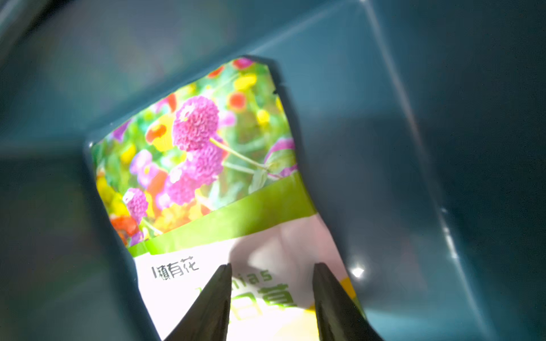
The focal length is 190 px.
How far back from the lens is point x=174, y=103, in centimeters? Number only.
10.1

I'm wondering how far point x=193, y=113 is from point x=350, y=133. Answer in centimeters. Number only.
8.0

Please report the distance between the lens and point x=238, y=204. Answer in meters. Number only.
0.098

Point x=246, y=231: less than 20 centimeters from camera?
yes

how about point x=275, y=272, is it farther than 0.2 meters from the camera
no

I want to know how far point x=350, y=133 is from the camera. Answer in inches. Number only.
3.8

